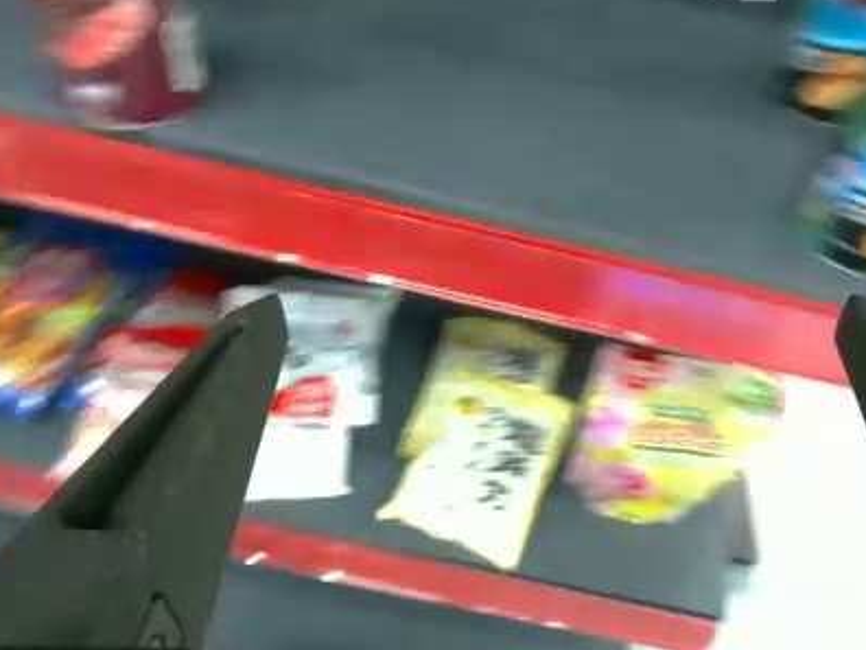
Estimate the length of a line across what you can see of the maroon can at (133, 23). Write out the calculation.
True size ≈ 6.2 cm
Edge pixels: (44, 46), (186, 11)
Apparent size = √((186 - 44)² + (46 - 11)²) = 146 px
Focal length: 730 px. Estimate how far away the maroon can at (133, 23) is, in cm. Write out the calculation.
Depth = focal length · true size / apparent size = 730 · 6.2 / 146 = 31.0 cm
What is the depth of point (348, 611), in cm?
103.8
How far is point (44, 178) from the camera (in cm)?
35.5
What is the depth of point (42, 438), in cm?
69.7
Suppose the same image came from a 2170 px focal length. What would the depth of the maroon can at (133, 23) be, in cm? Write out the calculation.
Depth = focal length · true size / apparent size = 2170 · 6.2 / 146 = 92.2 cm
